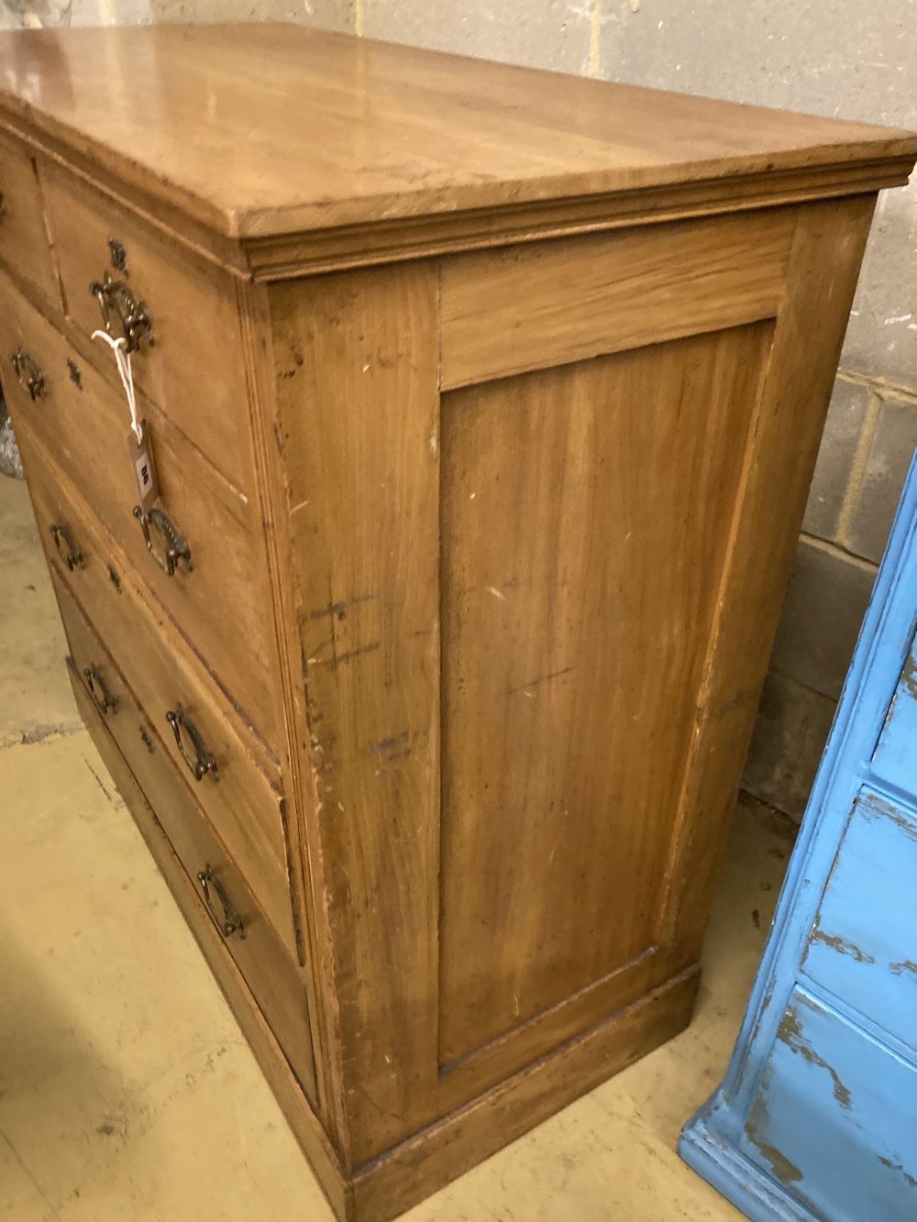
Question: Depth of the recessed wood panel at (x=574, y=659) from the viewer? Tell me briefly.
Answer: Looks like 124 cm.

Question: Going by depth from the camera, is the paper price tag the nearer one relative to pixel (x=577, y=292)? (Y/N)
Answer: N

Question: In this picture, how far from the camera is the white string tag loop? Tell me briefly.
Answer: The camera is 118 cm from the white string tag loop.

